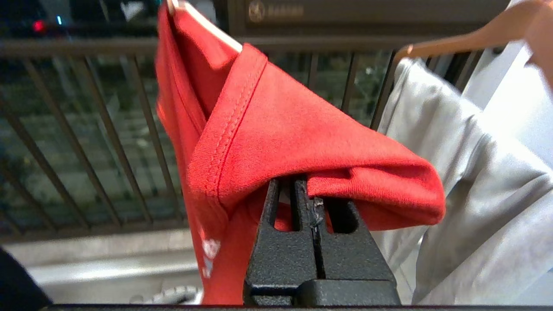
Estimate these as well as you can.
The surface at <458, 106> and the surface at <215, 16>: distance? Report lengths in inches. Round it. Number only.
25
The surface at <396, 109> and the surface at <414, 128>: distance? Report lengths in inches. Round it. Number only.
2
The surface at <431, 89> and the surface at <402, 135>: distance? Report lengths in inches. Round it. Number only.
4
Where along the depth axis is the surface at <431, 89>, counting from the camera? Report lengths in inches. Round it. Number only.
18
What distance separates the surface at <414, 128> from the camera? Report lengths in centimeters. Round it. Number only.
50
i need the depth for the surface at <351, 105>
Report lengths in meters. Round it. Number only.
0.98
